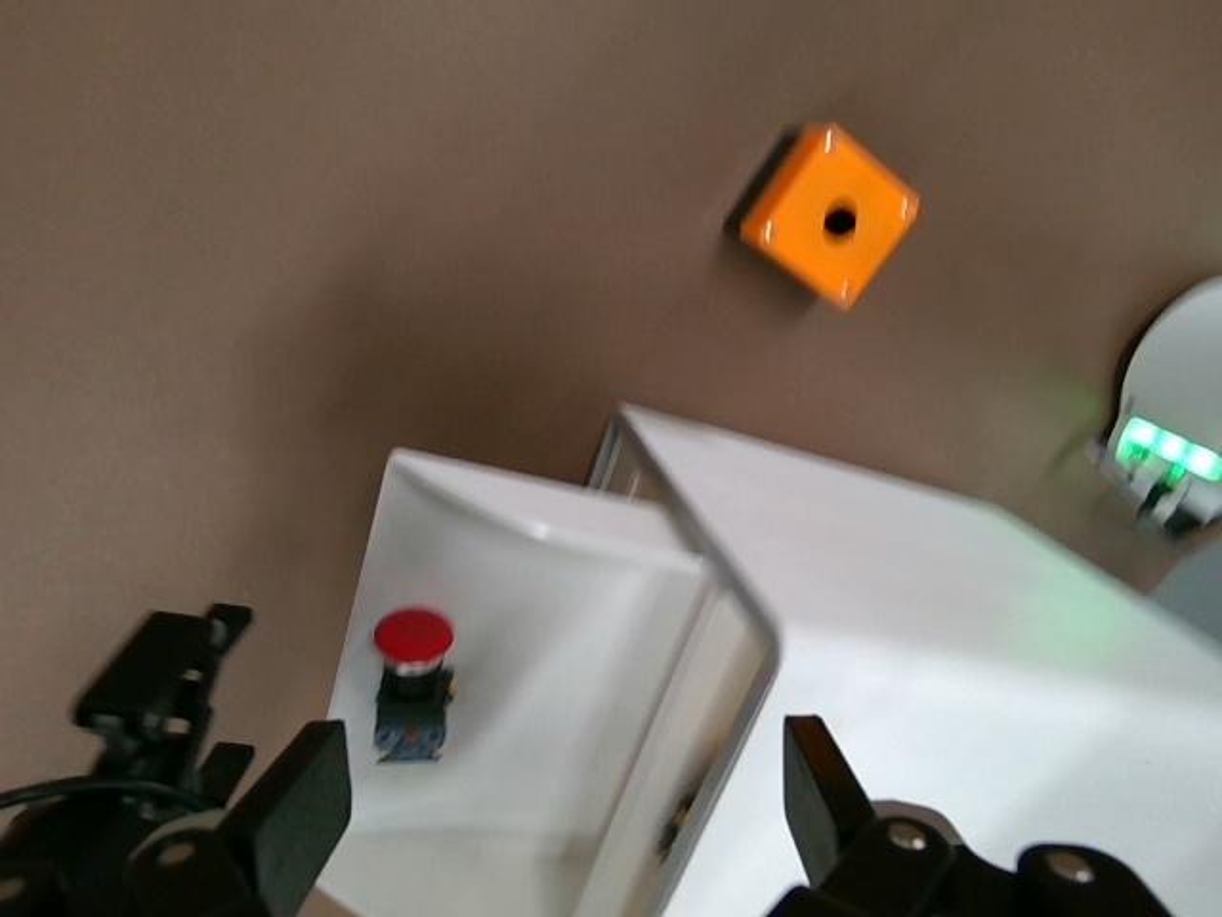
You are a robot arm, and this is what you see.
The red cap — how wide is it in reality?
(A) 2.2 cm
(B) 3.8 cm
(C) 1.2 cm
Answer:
B
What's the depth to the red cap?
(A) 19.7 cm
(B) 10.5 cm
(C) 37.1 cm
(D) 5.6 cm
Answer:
C
